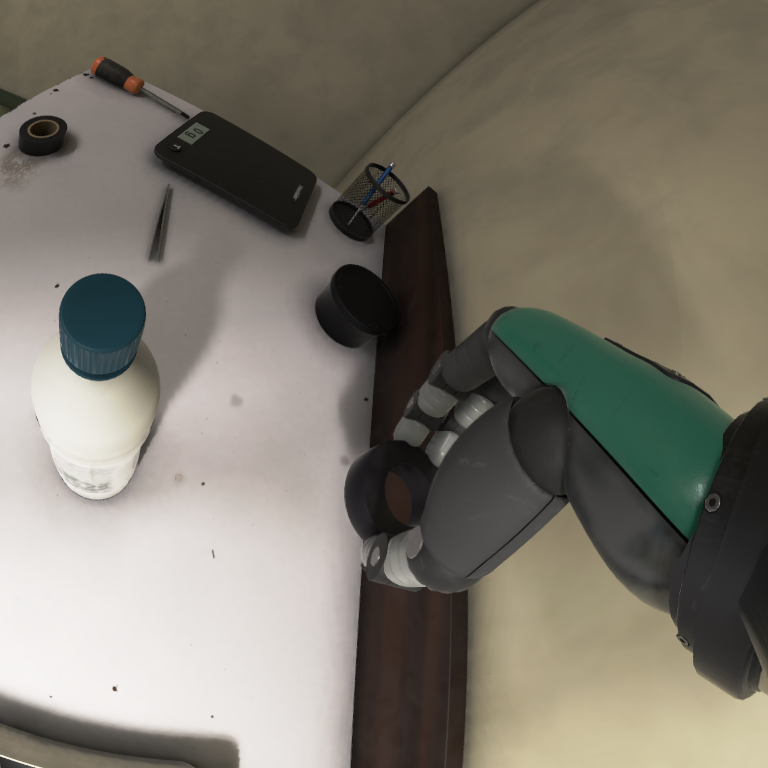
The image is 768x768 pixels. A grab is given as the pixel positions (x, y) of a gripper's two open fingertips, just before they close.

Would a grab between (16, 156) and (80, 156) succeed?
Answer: No

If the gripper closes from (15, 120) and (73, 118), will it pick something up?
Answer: No

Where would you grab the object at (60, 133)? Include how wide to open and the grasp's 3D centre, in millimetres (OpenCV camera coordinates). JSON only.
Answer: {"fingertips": [[10, 141], [72, 138]], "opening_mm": 82, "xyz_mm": [-389, -278, 239]}

